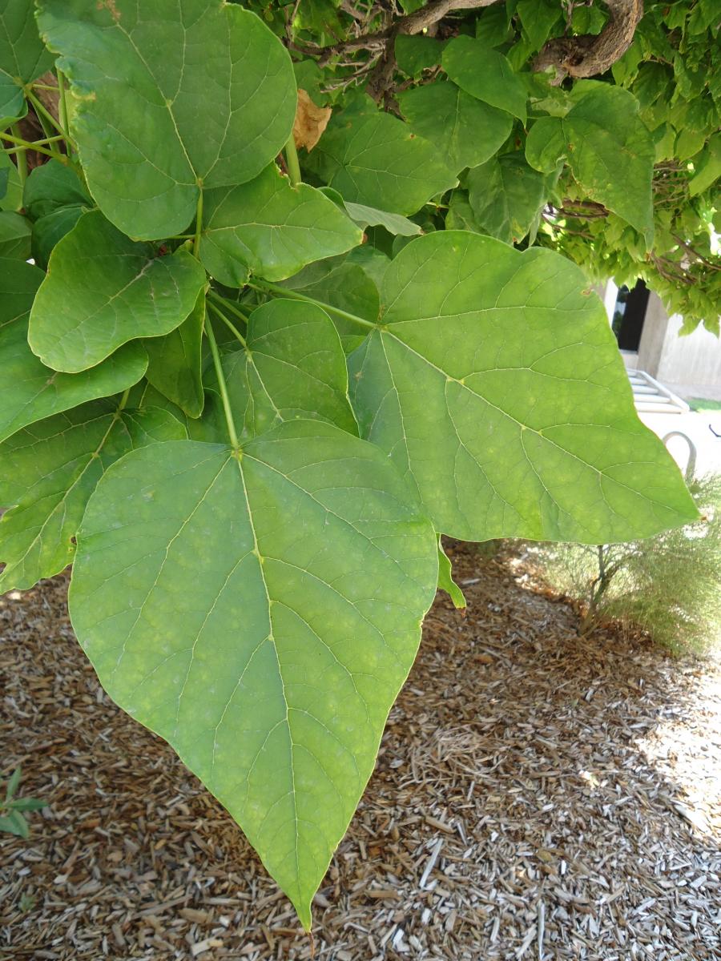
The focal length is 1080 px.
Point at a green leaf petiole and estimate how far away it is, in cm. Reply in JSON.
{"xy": [222, 388], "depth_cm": 56.3}
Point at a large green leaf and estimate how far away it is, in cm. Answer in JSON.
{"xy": [259, 621], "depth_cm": 50.5}
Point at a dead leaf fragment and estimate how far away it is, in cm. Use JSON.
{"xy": [308, 121], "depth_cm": 69.2}
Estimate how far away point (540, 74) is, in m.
1.03
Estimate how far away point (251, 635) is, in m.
0.50
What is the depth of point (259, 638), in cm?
50.2
